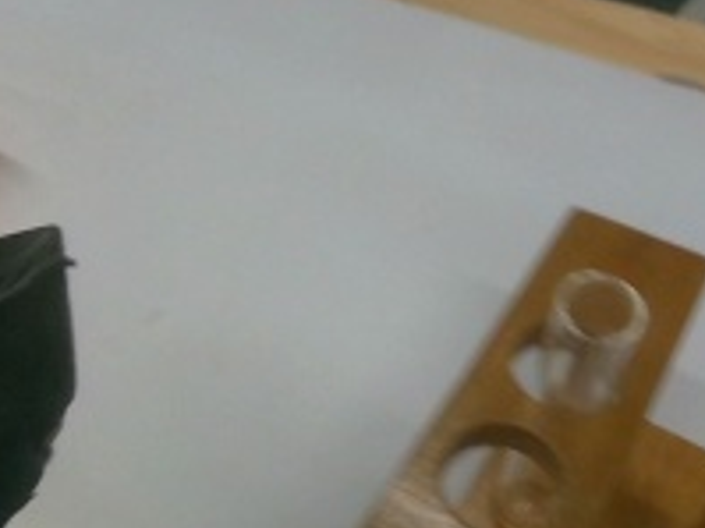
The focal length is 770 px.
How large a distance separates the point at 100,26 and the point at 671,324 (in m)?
0.365

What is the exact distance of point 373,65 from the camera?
38.7 centimetres

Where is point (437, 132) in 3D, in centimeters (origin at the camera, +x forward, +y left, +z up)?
(34.7, -3.8, 6.0)

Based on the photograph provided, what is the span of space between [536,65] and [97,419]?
26.3 centimetres

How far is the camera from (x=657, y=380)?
0.513ft

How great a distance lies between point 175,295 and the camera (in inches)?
11.34

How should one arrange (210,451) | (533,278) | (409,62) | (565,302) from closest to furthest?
1. (565,302)
2. (533,278)
3. (210,451)
4. (409,62)

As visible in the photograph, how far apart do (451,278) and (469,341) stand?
2.9cm

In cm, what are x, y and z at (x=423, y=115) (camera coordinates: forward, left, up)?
(35.7, -3.3, 7.0)

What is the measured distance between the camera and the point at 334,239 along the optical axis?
305 millimetres

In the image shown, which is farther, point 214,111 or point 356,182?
point 214,111

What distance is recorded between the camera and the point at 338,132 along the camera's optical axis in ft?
1.149

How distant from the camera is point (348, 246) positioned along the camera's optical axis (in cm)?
30.2

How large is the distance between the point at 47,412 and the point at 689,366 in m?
0.229

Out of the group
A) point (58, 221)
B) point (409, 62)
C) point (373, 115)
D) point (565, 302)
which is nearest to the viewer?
point (565, 302)

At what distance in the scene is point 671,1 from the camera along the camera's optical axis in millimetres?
1609

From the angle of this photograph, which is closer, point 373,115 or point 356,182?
point 356,182

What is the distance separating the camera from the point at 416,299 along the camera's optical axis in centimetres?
28.3

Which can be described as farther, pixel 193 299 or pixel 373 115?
pixel 373 115

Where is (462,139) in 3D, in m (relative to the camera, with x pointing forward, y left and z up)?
(0.344, -0.049, 0.056)

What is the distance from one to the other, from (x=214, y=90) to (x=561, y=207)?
7.01 inches

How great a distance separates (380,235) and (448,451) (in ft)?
0.540

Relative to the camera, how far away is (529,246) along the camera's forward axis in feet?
0.978
